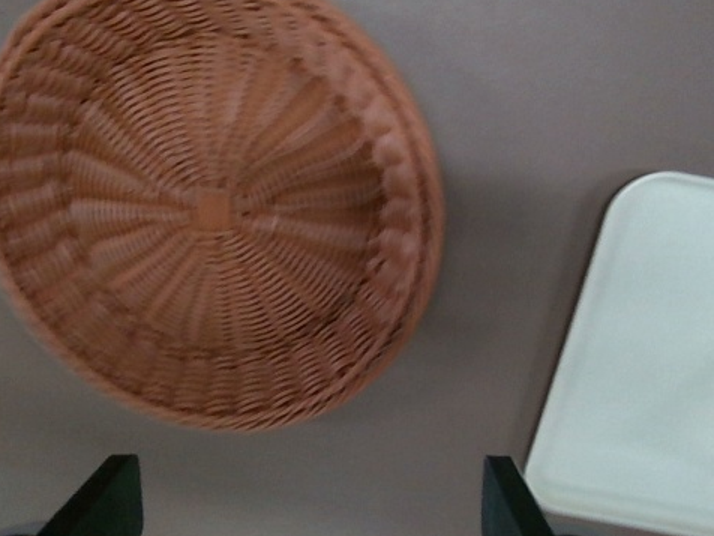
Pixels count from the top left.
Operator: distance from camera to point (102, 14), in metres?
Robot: Close to 0.33 m.
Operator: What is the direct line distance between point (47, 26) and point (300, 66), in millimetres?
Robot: 142 mm or so.
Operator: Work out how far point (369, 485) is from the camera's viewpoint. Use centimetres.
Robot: That's 47 cm.
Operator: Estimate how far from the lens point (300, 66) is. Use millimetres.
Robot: It's about 356 mm away.
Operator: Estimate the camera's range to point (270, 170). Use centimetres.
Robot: Somewhere near 38 cm.
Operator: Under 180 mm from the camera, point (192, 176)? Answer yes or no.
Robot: No.
